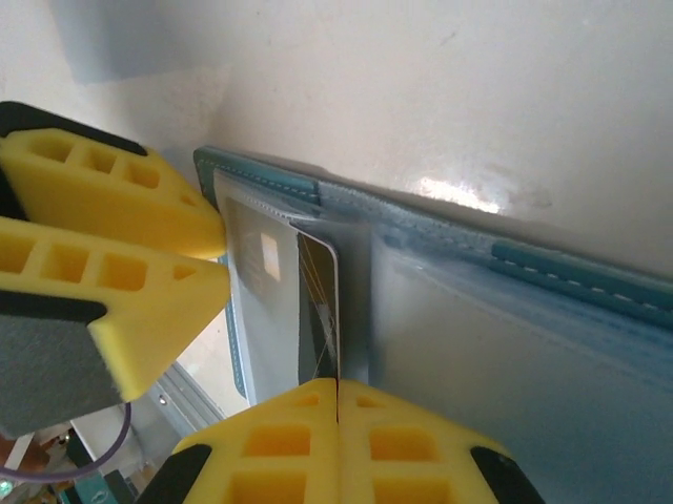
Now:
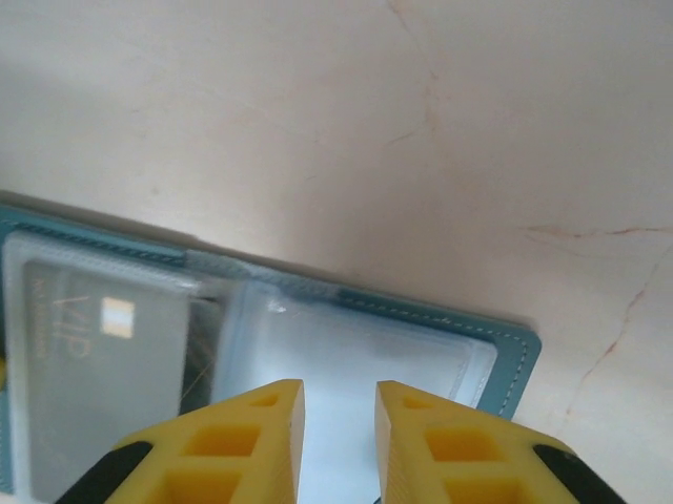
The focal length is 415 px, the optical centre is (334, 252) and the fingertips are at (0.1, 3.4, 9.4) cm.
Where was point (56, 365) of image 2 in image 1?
[249, 298]
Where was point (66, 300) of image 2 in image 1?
[244, 236]
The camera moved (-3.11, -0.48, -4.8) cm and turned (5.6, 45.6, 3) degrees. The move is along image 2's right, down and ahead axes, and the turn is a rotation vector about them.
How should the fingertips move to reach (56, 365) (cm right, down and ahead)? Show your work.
Match in image 1: (249, 298)
Lens distortion: small
Corrected for the turn = (249, 298) rotated by (-5.6, -45.6, -3) degrees = (-313, 420)
Shift in x = -313 - 56 = -369 px
Pixels from centre = -313 - 334 = -647 px
Depth = (focal length * move right - pixels from centre * move ahead) / shift = (415 * (-3.11) - (-647) * (-4.8)) / (-369) = (-1290.65 - 3105.6) / (-369) = -4396.25 / (-369) = 11.9 cm
Right of the camera = (x - centre x) * depth / focal length = (56 - 334) * 11.9 / 415 = -8.0 cm
Down from the camera = (y - centre y) * depth / focal length = (365 - 252) * 11.9 / 415 = 3.2 cm
Offset = (right, down, depth) - fingertips = (-8.0, 3.2, 11.9) - (0.1, 3.4, 9.4) = (-8.1, -0.2, 2.5) cm
Between the fingers? no
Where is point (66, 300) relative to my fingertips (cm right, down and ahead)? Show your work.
Match in image 1: (244, 236)
Lens distortion: small
Corrected for the turn = (244, 236) rotated by (-5.6, -45.6, -3) degrees = (-327, 306)
Shift in x = -327 - 66 = -393 px
Pixels from centre = -327 - 334 = -661 px
Depth = (focal length * move right - pixels from centre * move ahead) / shift = (415 * (-3.11) - (-661) * (-4.8)) / (-393) = (-1290.65 - 3172.8) / (-393) = -4463.45 / (-393) = 11.4 cm
Right of the camera = (x - centre x) * depth / focal length = (66 - 334) * 11.4 / 415 = -7.4 cm
Down from the camera = (y - centre y) * depth / focal length = (300 - 252) * 11.4 / 415 = 1.3 cm
Offset = (right, down, depth) - fingertips = (-7.4, 1.3, 11.4) - (0.1, 3.4, 9.4) = (-7.5, -2.1, 2.0) cm
Between the fingers? no
